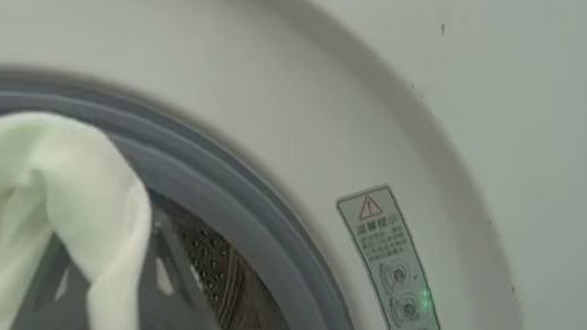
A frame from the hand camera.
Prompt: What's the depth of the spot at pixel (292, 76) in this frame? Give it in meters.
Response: 0.223 m

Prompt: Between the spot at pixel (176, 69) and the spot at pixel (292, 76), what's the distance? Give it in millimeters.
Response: 47 mm

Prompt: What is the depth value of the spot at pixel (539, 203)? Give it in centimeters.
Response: 27.0 cm

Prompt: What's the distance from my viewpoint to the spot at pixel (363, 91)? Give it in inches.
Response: 9.4 in

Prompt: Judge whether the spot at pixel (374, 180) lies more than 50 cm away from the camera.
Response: no

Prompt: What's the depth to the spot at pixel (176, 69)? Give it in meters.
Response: 0.201 m

